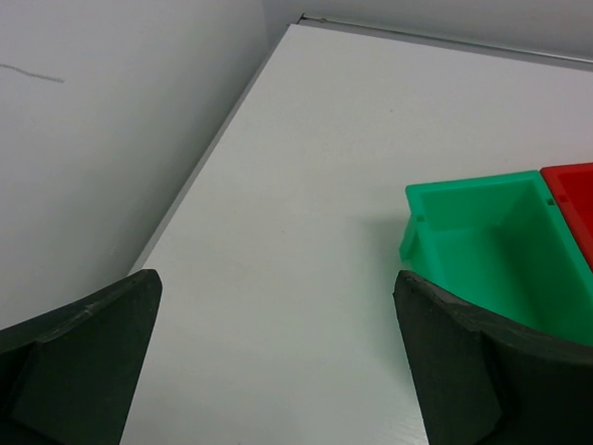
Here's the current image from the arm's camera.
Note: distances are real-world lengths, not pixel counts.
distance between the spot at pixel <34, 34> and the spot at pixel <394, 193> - 36.4 cm
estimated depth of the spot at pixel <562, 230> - 30.8 cm
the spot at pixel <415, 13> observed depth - 57.2 cm
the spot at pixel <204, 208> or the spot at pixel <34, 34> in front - the spot at pixel <34, 34>
